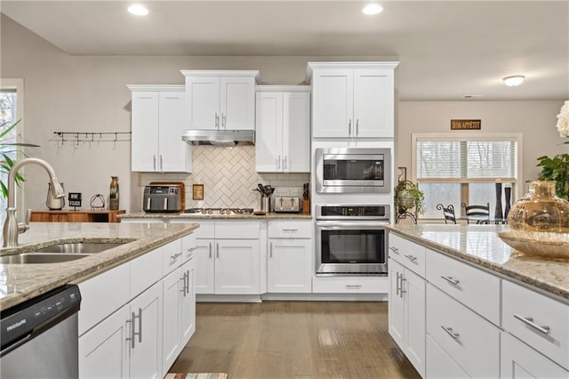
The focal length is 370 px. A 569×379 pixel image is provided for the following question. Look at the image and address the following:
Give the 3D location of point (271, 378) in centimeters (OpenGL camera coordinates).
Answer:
(-8, -117, -231)

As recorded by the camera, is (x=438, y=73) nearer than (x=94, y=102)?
No

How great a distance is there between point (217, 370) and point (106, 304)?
4.20 feet

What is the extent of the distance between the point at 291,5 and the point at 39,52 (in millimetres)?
3240

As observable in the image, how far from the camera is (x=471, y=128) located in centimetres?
735

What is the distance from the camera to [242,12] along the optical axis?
3434 mm

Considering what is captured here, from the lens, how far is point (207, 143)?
13.9ft

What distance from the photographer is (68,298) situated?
1.10 metres

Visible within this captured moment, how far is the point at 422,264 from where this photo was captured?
6.57 ft

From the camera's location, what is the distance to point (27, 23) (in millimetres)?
3688

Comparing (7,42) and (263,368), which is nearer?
(263,368)

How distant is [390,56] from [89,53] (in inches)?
141

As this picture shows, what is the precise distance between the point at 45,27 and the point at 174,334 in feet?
11.2

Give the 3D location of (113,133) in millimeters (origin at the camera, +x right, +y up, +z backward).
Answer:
(-2042, 674, -4461)

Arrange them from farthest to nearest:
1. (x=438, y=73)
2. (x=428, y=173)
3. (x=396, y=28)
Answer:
(x=428, y=173)
(x=438, y=73)
(x=396, y=28)

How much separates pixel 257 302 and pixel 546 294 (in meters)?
3.11

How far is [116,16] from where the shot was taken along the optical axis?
11.6 feet

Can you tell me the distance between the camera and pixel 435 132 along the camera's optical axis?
738 cm

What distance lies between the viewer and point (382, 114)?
3881 mm

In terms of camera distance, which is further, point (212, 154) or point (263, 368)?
point (212, 154)

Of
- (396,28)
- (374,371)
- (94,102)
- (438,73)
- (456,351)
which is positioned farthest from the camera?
(438,73)

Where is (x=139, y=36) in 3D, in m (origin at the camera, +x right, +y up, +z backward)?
(-1.54, 1.62, -3.97)

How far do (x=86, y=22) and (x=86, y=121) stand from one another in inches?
48.6
